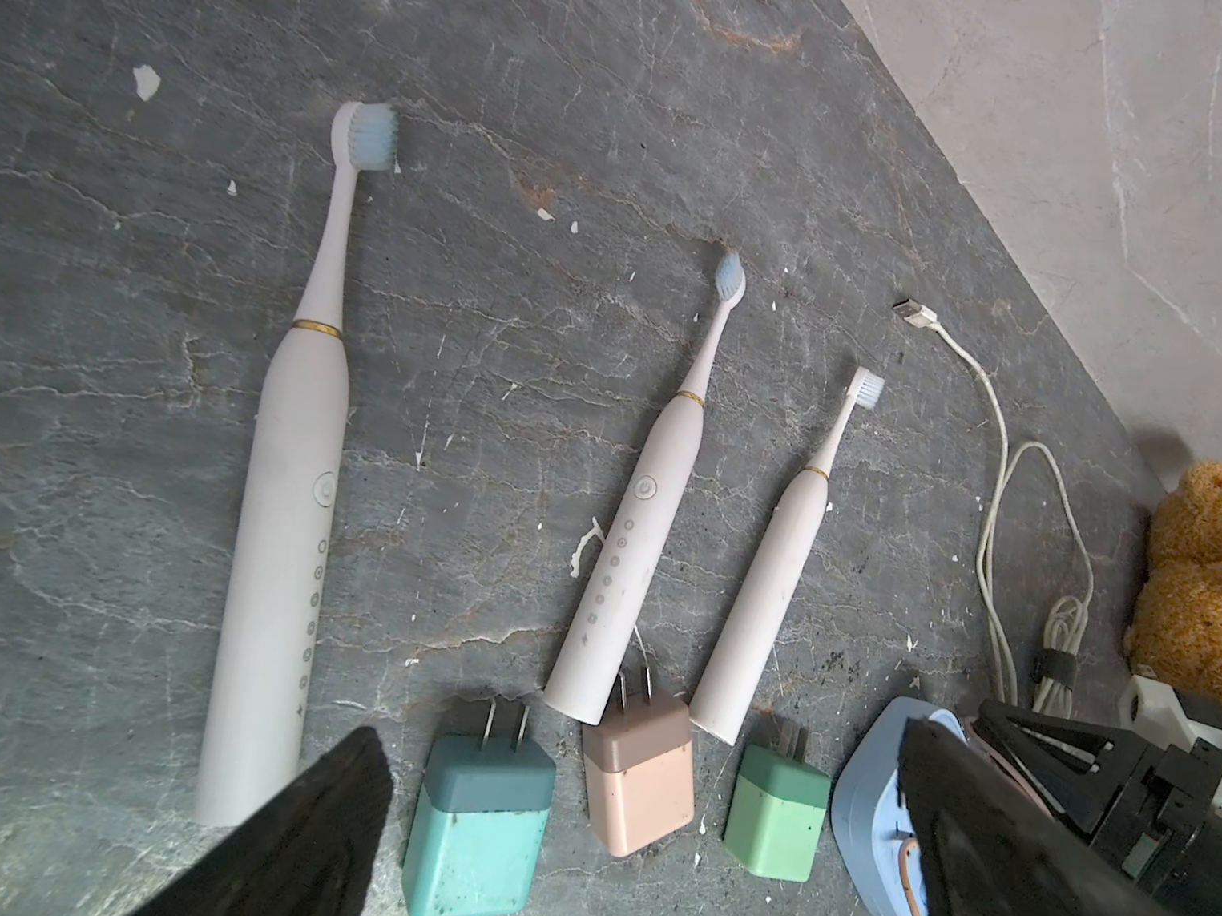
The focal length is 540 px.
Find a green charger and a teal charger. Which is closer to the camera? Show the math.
Green charger: pixel (775, 819), depth ≈ 24.6 cm
Teal charger: pixel (486, 792), depth ≈ 18.3 cm
Compare the depths: 18.3 < 24.6
Closer: teal charger
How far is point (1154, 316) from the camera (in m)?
0.484
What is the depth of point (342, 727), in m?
0.184
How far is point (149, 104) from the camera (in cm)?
16.8
